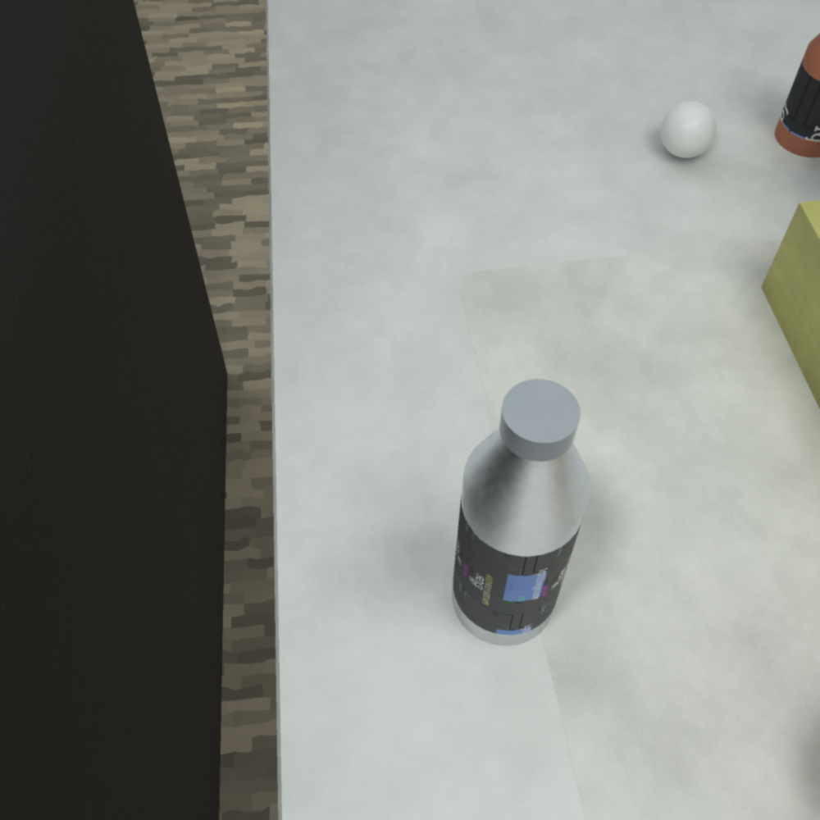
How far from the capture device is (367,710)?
466 mm

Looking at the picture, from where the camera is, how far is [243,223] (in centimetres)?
162.0

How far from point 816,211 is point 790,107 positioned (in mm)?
169

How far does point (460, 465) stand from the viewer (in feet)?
1.800

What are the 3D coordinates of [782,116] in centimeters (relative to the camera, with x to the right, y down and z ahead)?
(27.9, -21.9, 70.5)

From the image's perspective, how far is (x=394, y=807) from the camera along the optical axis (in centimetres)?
44.0

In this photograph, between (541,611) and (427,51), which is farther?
(427,51)

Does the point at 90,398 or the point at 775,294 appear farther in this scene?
the point at 90,398

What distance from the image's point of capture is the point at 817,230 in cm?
55.5

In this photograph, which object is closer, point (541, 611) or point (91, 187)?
point (541, 611)

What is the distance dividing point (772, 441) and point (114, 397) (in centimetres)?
48.4

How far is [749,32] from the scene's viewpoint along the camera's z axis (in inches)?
31.46

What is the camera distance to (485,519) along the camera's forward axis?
0.392 m

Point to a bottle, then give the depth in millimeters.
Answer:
[520,516], 383 millimeters

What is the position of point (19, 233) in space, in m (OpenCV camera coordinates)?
(-0.228, -0.103, 0.551)

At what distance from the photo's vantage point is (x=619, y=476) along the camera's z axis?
0.545 meters

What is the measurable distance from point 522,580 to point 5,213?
0.352m

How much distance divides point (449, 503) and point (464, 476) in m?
0.133
